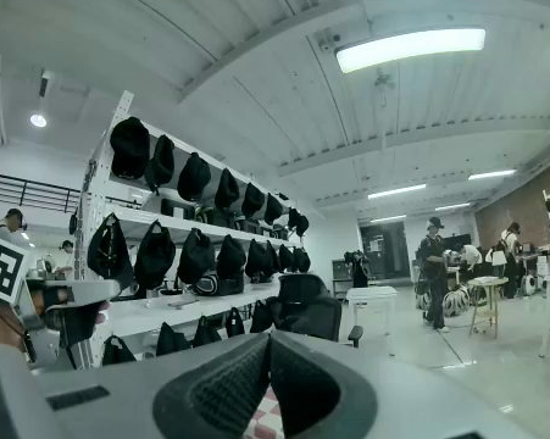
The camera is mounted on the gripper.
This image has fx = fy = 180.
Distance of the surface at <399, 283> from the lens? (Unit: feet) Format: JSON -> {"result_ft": 13.8}
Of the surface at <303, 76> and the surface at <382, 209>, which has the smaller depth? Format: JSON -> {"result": "surface at <303, 76>"}
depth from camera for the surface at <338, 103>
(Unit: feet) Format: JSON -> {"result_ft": 6.1}
